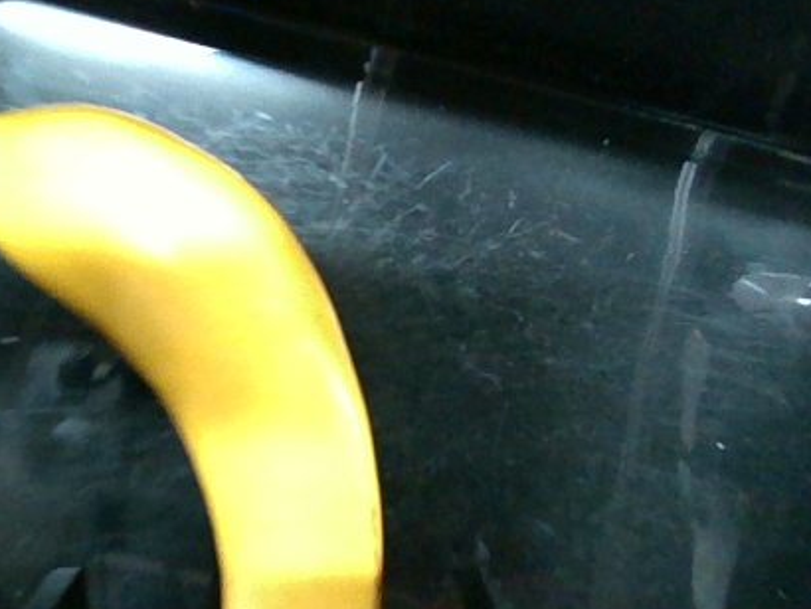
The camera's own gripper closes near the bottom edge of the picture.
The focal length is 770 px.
- Is the box at (626, 420) sitting left or right of the fingertips?
- Hmm, right.
- To aim at the banana at (250, 439), where should the TCP go, across and up or down? Roughly is fine.
- Slide 2mm to the left and 40mm up.
- How far should I advance the hand so its fingertips are level with the box at (626, 420)? Roughly is fine.
- Around 25mm to go.
